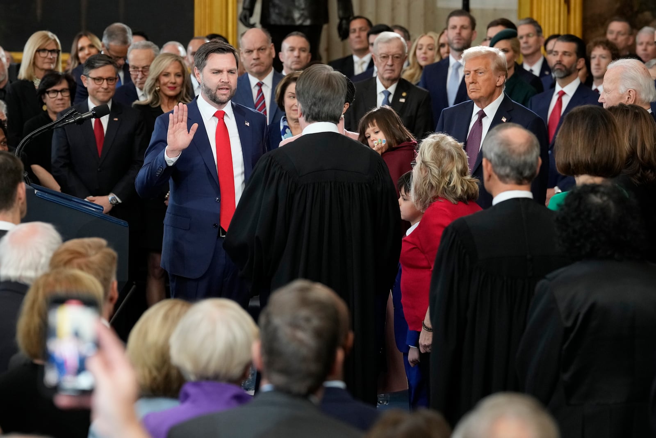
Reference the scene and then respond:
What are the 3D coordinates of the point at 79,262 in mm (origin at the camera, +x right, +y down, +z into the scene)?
(-802, 141, 5957)

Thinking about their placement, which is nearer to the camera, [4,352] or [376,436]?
[376,436]

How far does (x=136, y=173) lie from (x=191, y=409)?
8091mm

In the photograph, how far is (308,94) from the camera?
25.8ft

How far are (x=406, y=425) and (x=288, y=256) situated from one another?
4287 millimetres

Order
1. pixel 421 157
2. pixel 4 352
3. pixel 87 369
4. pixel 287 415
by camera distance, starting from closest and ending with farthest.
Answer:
pixel 87 369
pixel 287 415
pixel 4 352
pixel 421 157

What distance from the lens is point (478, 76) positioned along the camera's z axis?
10.9 m

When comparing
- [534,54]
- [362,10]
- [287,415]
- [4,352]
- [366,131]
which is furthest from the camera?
[362,10]

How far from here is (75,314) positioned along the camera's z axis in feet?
11.7

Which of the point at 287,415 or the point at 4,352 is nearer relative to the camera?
the point at 287,415

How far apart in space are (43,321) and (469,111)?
6477mm

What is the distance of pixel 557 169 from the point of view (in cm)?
752

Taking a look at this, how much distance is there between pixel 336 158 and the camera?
7.92m

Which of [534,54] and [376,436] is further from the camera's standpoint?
[534,54]

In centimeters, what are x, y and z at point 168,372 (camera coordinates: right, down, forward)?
(-43, 41, 495)

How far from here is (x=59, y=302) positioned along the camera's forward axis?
3.75 meters

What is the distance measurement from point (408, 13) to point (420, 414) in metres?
19.1

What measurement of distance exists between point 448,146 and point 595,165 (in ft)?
3.58

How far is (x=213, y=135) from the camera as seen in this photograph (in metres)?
9.47

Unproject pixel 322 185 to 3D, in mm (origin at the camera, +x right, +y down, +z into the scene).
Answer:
(-25, -141, 7883)

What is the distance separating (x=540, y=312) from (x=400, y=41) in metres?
8.41

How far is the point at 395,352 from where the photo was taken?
10.1 metres

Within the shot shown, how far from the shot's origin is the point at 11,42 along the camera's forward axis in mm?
20500
